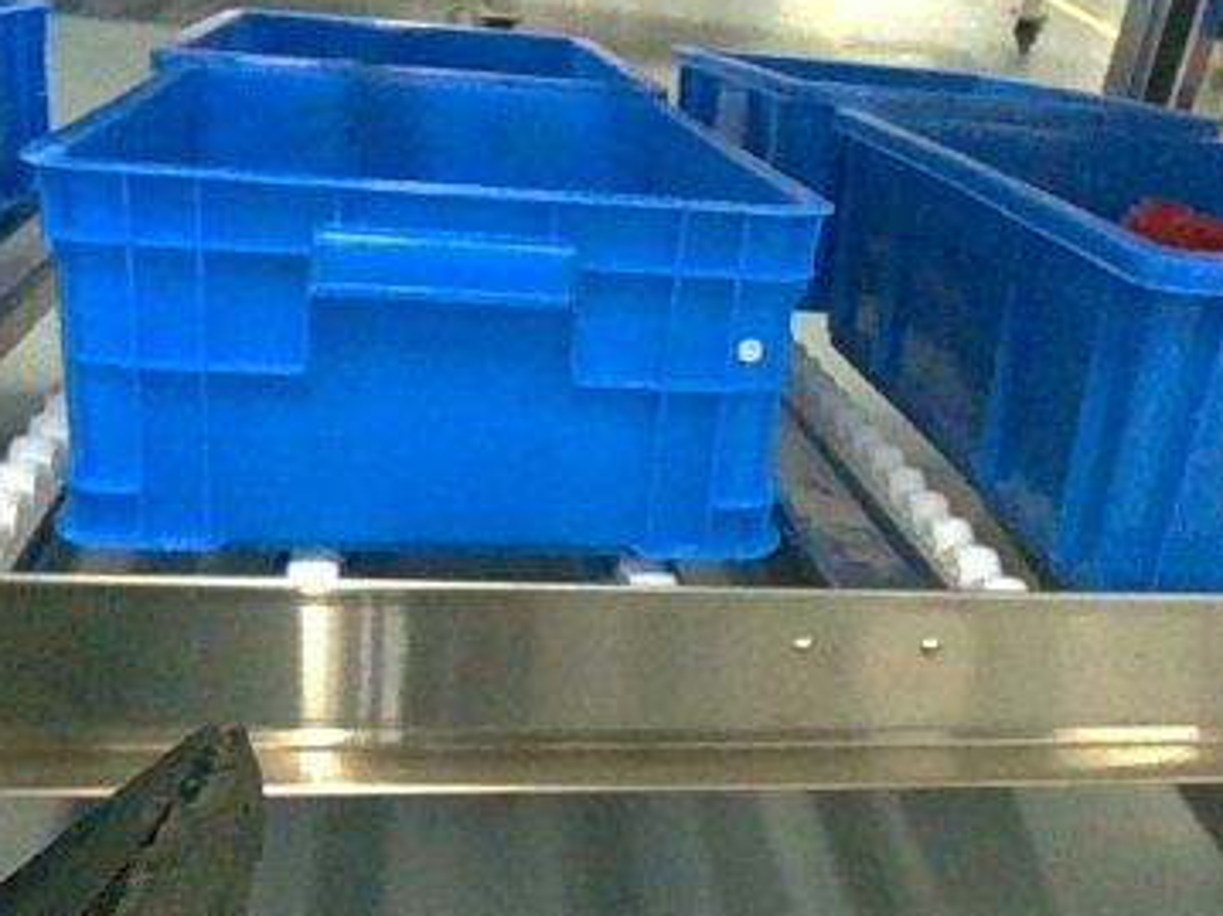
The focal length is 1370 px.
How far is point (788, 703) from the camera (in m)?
0.587
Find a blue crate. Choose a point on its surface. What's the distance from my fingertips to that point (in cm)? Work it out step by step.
Where the fingertips would meet: pixel (765, 840), depth ≈ 10.1 cm
Blue crate: pixel (386, 308), depth ≈ 54.6 cm
Ahead = object depth - fingertip depth = 54.6 - 10.1 = 44.5 cm
Right of the fingertips ≈ -11.2 cm
Down from the fingertips ≈ -11.2 cm
Straight-line distance = sqrt(ahead^2 + right^2 + down^2) = sqrt(44.5^2 + (-11.2)^2 + (-11.2)^2) = 47.2 cm
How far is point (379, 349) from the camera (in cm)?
55.5
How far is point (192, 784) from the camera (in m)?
0.096
